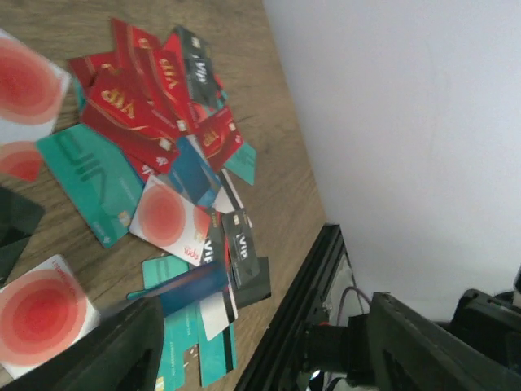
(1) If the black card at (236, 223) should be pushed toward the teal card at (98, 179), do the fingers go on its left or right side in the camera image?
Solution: right
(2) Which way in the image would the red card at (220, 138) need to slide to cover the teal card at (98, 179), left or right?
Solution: left
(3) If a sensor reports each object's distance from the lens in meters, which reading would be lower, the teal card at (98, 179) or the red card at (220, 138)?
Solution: the teal card
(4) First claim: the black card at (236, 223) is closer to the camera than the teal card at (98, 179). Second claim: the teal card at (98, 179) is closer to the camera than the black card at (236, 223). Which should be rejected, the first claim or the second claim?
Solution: the first claim
